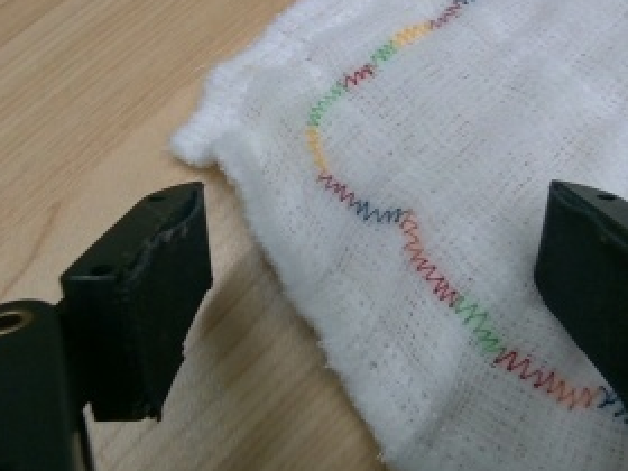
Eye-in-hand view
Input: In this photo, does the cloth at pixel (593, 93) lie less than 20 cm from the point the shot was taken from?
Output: Yep
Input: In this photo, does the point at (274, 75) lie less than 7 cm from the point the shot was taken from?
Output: Nope
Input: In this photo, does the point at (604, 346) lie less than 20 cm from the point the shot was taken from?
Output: Yep
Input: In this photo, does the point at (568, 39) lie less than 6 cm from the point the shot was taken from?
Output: Nope
